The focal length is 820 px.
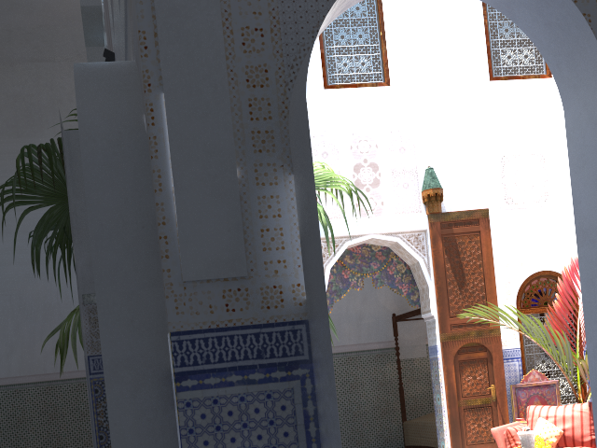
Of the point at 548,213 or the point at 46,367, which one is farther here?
the point at 46,367

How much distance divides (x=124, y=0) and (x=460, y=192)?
246 inches

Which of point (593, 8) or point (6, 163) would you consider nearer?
point (593, 8)

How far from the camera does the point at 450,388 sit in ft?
25.1

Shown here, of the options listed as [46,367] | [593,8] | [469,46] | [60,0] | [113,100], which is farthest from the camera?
[46,367]

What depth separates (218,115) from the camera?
6.05 feet

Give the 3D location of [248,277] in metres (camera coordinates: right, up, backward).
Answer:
(-0.11, -0.12, -1.79)

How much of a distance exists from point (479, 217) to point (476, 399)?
1711 mm

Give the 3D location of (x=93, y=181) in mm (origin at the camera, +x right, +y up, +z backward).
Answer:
(-452, 93, -1837)

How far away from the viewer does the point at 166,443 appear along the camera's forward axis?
1745 millimetres

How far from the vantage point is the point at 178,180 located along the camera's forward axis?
1.80 meters

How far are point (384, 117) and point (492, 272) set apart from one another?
177 cm

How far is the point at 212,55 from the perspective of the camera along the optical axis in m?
1.87

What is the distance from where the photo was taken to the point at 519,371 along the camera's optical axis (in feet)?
25.9

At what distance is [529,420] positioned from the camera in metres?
6.83

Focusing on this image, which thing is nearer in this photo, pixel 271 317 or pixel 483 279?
pixel 271 317

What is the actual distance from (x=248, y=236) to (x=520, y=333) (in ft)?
21.8

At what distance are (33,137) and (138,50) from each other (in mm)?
8776

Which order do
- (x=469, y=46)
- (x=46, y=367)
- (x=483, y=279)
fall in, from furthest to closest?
(x=46, y=367), (x=469, y=46), (x=483, y=279)

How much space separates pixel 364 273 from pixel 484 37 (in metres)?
2.52

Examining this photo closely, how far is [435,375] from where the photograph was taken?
25.9ft

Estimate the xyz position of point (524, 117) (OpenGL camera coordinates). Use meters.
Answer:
(2.17, 0.98, -8.44)

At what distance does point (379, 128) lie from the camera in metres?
8.10
